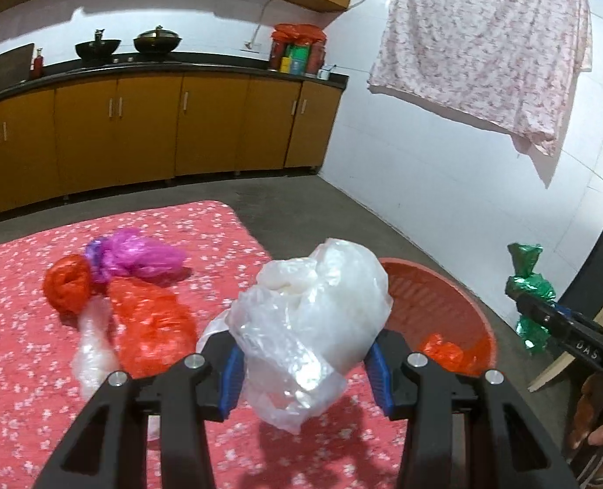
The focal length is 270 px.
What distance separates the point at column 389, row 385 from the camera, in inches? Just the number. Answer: 2.6
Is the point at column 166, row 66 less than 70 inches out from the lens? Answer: yes
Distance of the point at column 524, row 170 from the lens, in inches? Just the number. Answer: 35.9
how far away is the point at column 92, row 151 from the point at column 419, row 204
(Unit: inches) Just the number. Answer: 75.3
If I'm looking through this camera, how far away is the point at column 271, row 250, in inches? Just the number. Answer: 49.3
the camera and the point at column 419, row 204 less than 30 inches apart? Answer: no
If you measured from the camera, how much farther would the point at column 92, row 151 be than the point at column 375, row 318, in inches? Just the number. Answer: 38.9
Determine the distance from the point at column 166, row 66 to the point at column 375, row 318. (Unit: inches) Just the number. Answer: 61.4
